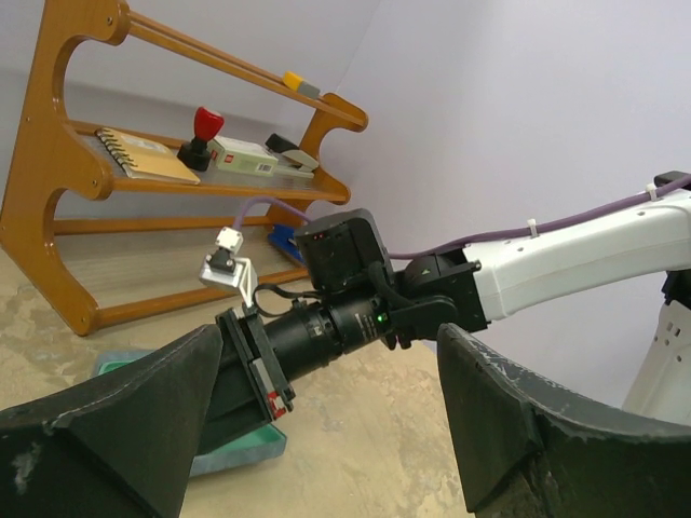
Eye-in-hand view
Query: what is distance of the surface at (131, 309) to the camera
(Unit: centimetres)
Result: 46.4
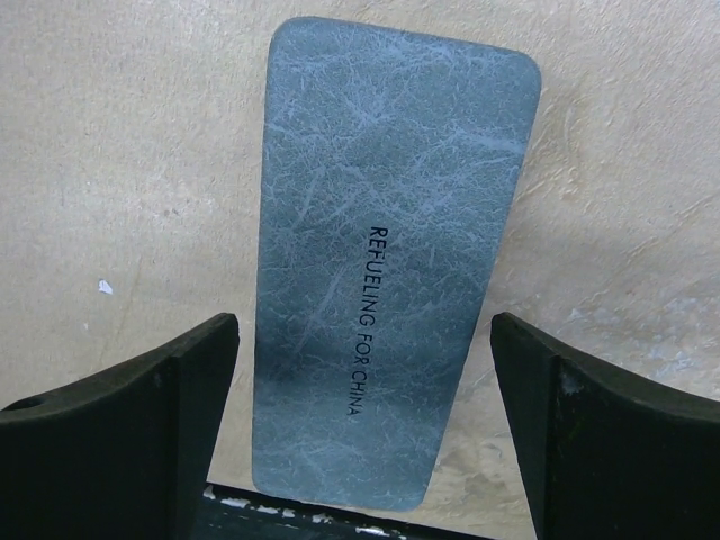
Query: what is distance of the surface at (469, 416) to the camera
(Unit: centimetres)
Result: 18.9
